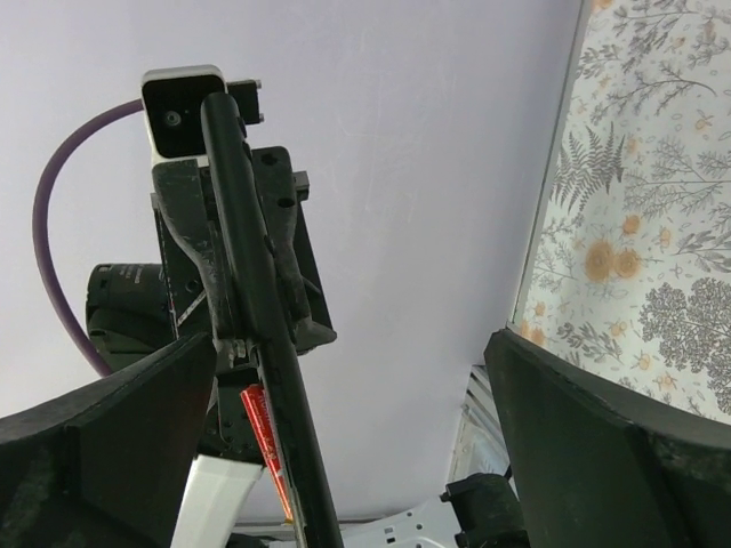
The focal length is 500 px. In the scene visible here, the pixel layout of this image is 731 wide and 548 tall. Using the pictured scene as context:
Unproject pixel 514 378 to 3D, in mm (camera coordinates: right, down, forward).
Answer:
(38, 27, 126)

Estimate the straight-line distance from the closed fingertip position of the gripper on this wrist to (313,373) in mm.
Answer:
623

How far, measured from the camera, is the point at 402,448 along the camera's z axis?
2.694 feet

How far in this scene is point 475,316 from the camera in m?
0.78

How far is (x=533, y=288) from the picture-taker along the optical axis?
65.4 cm

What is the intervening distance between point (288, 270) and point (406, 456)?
0.74 metres

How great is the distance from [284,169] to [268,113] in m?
0.44

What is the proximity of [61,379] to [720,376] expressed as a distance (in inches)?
30.27

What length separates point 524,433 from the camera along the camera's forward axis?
0.388 ft

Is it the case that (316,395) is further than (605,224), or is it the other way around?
(316,395)

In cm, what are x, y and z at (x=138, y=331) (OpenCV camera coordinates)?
(-13.7, 3.5, 29.3)

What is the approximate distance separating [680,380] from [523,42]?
48.5cm

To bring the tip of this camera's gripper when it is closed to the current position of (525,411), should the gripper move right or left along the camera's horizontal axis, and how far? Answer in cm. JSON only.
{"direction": "right", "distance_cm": 4.3}

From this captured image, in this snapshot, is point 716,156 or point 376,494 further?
point 376,494

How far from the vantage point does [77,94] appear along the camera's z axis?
0.59m

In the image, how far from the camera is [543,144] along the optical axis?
28.26 inches

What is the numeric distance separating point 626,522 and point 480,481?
1.515 feet

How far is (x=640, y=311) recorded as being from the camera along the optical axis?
47.3 centimetres

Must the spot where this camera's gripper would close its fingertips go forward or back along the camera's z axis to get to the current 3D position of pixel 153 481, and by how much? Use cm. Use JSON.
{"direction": "back", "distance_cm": 4.6}

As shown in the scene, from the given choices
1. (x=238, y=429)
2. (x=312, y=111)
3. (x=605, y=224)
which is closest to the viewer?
(x=238, y=429)

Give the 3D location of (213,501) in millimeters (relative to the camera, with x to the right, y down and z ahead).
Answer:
(-116, 173, 368)

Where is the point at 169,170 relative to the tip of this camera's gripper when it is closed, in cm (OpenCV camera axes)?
(-8.7, -6.8, 7.9)

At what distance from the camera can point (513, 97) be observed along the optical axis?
2.294ft

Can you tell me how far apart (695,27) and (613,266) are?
225 millimetres

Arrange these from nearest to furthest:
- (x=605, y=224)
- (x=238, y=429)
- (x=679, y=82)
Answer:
(x=238, y=429) < (x=679, y=82) < (x=605, y=224)

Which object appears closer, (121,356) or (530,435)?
(530,435)

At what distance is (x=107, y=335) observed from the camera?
29.0 cm
